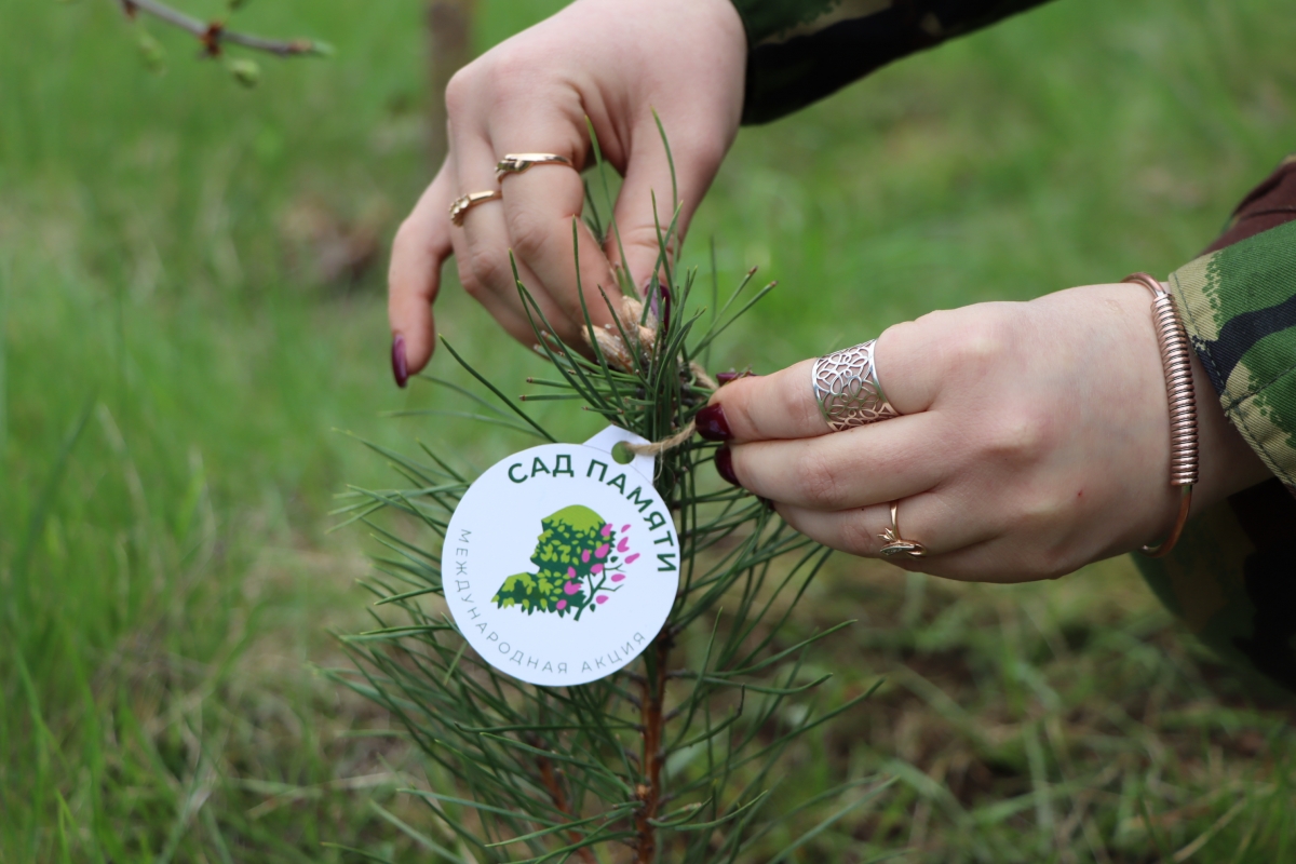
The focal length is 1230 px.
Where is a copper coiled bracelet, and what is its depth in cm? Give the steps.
Location: (1175, 401)
Edge pixels: (1155, 279), (1168, 553)
Apparent size = sqrt((1168 - 1155)^2 + (553 - 279)^2) = 274 px
Physical size ≈ 6.2 cm
Distance from the camera = focal length * physical size / apparent size = 1230 * 6.2 / 274 = 27.8 cm
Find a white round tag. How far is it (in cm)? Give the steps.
Location: (563, 561)
Edge pixels: (508, 673), (622, 432)
Apparent size = sqrt((622 - 508)^2 + (673 - 432)^2) = 267 px
Physical size ≈ 6.4 cm
Distance from the camera = focal length * physical size / apparent size = 1230 * 6.4 / 267 = 29.5 cm
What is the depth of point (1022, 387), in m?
0.26
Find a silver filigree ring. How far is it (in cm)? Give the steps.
Location: (850, 389)
Edge pixels: (836, 351), (863, 423)
Apparent size = sqrt((863 - 836)^2 + (423 - 351)^2) = 77 px
Physical size ≈ 1.7 cm
Distance from the camera = focal length * physical size / apparent size = 1230 * 1.7 / 77 = 27.2 cm
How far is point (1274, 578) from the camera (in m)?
0.34
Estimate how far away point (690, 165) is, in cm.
34.5
